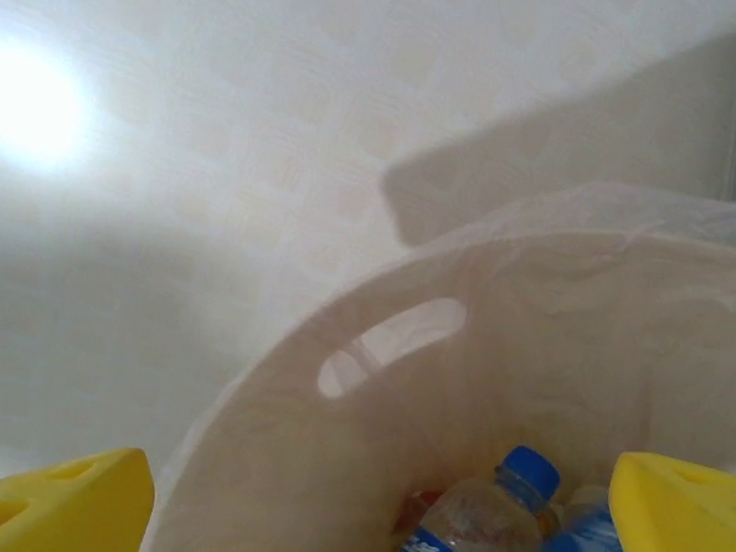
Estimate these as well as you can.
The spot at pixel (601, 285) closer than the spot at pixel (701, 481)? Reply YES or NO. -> NO
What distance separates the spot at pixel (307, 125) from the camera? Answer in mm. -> about 296 mm
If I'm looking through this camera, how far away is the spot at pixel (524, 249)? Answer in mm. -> about 237 mm
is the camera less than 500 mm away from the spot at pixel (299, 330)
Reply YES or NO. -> YES
